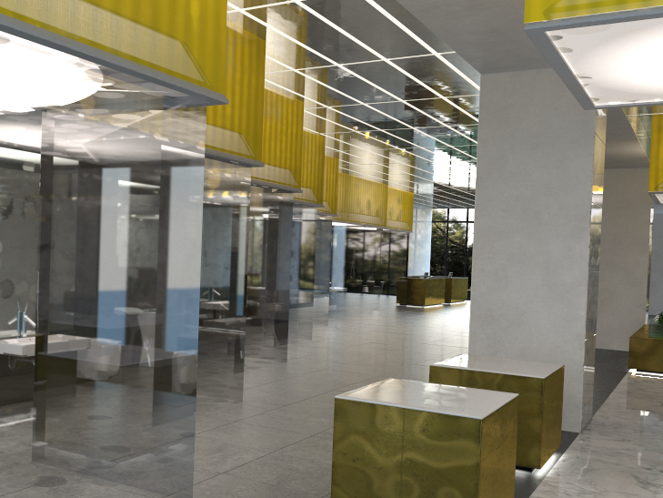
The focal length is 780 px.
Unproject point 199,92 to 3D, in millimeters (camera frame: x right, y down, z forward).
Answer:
(-1183, -1419, 6983)

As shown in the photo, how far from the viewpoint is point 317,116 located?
65.0ft

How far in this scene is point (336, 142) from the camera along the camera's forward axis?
24.2 meters

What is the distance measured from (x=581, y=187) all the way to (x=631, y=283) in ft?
45.5

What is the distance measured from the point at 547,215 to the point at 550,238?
36cm

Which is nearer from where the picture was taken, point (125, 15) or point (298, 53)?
point (125, 15)

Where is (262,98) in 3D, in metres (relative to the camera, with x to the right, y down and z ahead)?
(-1.13, -2.44, 12.75)

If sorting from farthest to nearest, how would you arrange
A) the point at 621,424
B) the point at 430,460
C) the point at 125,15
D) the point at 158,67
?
the point at 621,424
the point at 430,460
the point at 158,67
the point at 125,15

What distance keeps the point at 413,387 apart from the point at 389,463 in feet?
3.95

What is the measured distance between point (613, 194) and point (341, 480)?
20.3 meters

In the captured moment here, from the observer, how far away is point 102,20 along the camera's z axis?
5751 mm

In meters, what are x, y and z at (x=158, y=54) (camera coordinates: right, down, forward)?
(-1.44, -1.65, 6.44)

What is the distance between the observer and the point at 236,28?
11.9m

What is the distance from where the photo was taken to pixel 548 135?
12.6 meters

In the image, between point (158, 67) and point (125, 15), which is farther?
point (158, 67)

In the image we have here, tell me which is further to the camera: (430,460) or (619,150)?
(619,150)

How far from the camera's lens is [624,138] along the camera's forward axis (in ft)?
64.3

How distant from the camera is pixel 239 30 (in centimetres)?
1200

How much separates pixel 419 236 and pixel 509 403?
144ft

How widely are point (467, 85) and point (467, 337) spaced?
12117 mm

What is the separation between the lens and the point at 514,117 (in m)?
12.8

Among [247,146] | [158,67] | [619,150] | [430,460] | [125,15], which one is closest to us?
[125,15]

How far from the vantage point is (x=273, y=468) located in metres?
8.83
